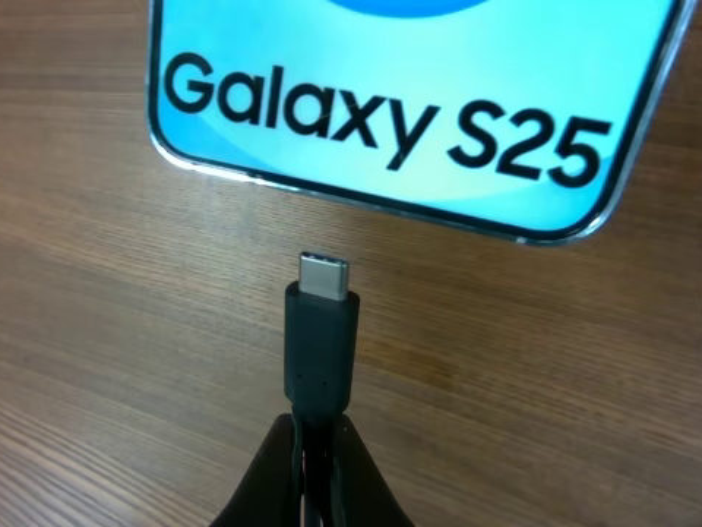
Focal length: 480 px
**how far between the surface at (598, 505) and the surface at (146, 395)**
27.3cm

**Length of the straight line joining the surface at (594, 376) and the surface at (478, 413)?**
6.2cm

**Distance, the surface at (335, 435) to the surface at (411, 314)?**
20.4cm

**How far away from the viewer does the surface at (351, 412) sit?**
28.0cm

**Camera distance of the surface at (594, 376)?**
25.4cm

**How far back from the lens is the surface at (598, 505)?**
24.5cm

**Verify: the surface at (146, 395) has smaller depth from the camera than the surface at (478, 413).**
no

